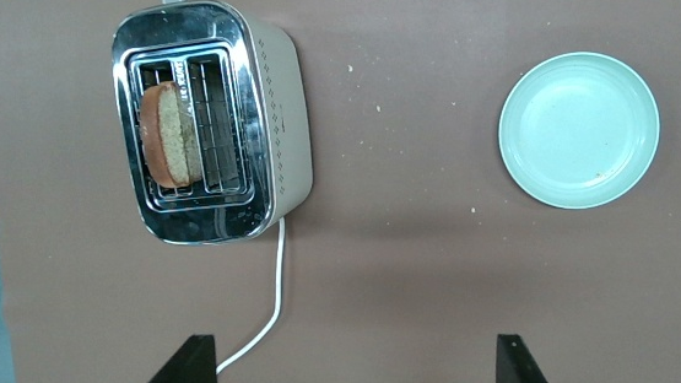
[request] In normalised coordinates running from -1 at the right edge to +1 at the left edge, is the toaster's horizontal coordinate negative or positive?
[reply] positive
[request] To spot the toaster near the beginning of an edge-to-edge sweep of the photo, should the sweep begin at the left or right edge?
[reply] left
